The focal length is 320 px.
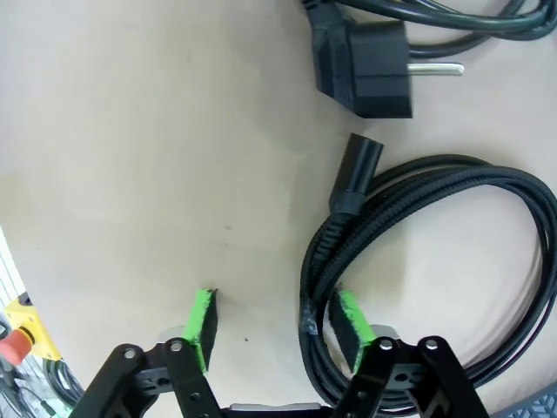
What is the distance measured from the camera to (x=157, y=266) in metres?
0.151

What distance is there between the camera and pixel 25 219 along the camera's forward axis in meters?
0.146

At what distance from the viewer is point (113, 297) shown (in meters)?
0.158

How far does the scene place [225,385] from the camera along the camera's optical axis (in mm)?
175

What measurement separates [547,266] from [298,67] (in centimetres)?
18.3

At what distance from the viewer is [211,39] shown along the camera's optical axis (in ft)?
0.387

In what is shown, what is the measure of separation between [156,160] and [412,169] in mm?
116

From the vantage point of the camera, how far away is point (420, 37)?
0.114m

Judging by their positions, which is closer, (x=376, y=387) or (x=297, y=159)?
(x=376, y=387)

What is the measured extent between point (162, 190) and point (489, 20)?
6.21 inches

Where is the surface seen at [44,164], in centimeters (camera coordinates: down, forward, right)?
(-2.8, 13.6, -12.6)

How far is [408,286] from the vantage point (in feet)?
0.494

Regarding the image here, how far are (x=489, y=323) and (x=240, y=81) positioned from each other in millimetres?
197

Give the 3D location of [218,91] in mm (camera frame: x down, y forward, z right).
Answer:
(-53, 125, -25)

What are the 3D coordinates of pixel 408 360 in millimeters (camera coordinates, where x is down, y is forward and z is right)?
(53, 100, 48)

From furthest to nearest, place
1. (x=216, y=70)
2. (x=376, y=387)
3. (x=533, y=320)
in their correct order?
(x=533, y=320), (x=216, y=70), (x=376, y=387)

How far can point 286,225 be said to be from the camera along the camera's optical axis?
0.142 metres

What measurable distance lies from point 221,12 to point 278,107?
0.050 m

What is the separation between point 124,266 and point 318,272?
3.96 inches

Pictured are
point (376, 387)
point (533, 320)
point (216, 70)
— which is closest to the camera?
point (376, 387)

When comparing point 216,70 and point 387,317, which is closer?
point 216,70

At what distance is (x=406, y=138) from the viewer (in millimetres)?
129

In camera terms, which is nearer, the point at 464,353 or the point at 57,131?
the point at 57,131
